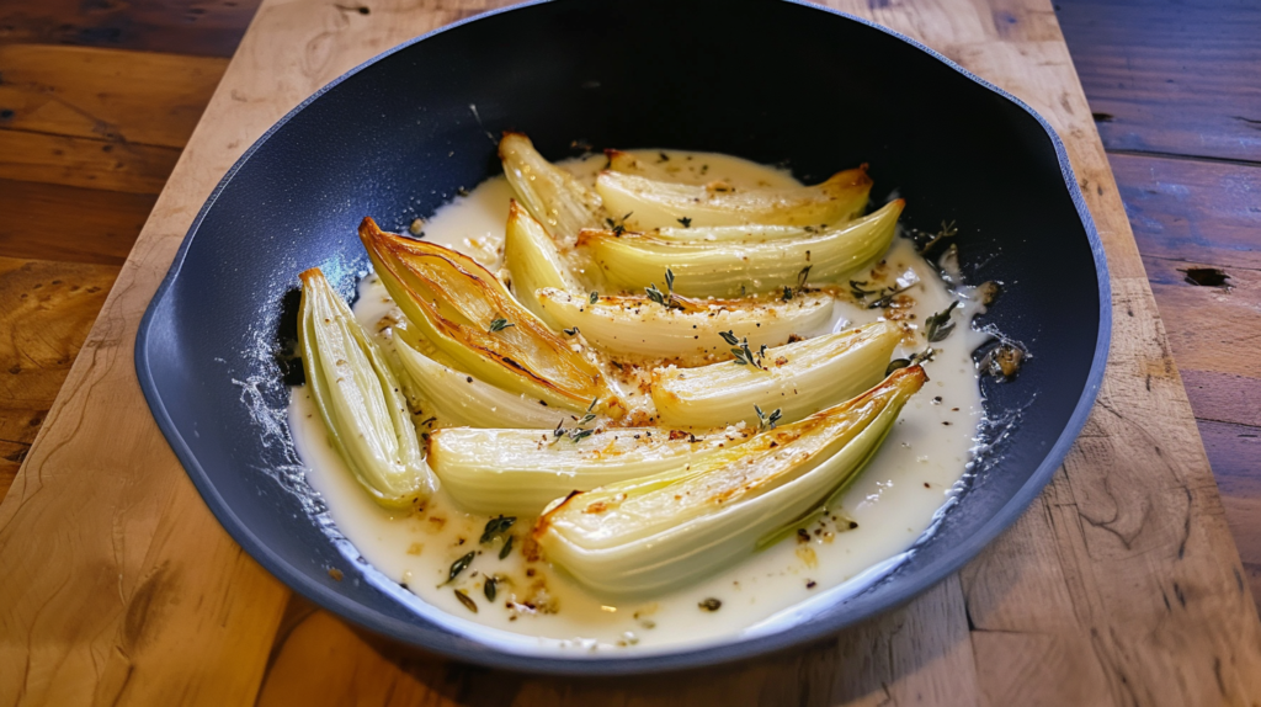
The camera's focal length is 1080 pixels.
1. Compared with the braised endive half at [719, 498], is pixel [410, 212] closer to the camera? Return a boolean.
False
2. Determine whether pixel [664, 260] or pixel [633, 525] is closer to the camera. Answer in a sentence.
Looking at pixel [664, 260] and pixel [633, 525], the camera sits closer to pixel [633, 525].
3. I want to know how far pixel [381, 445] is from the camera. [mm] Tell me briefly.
The distance between the lens and pixel [381, 445] is 362 mm.
